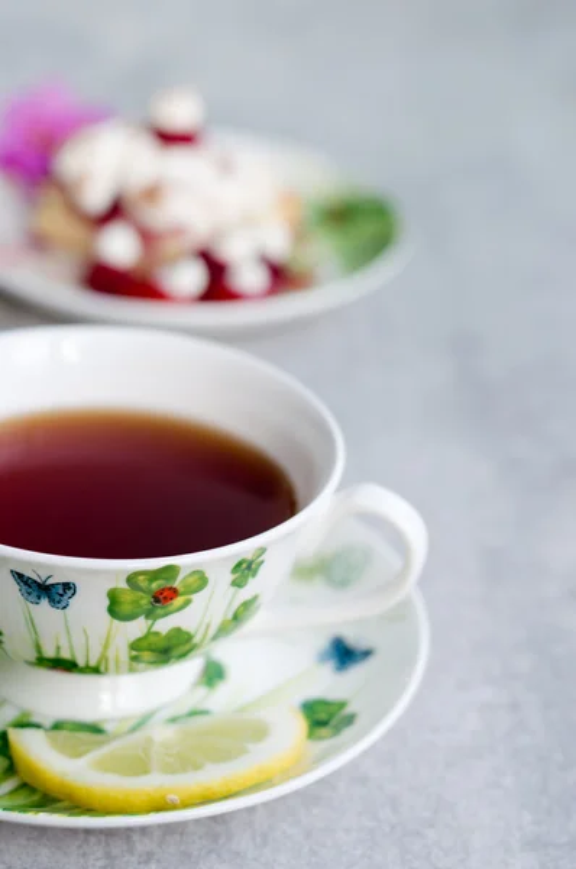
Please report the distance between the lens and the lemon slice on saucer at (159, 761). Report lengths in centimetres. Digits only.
38.2
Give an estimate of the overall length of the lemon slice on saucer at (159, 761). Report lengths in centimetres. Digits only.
5.7
